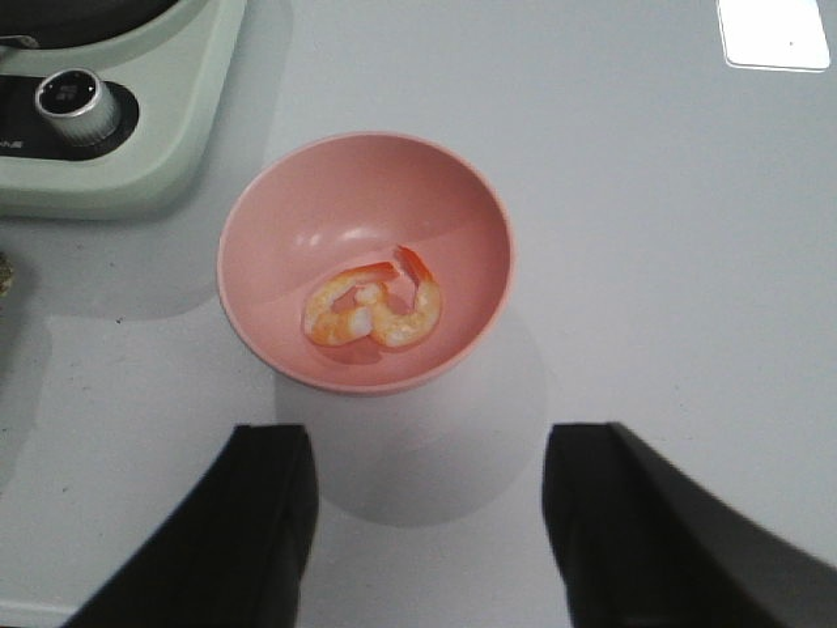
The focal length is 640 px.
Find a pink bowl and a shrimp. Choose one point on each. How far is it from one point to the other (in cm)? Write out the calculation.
Pink bowl: pixel (332, 208), depth ≈ 33.9 cm
Shrimp: pixel (330, 327), depth ≈ 31.9 cm
Gap across the image ≈ 6.2 cm
Depth gap = 33.9 − 31.9 = 2.0 cm
Distance = √(gap across the image² + depth gap²) = √(6.2² + 2.0²) = 6.5 cm
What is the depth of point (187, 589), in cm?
7.6
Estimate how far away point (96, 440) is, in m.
0.317
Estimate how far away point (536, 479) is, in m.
0.306
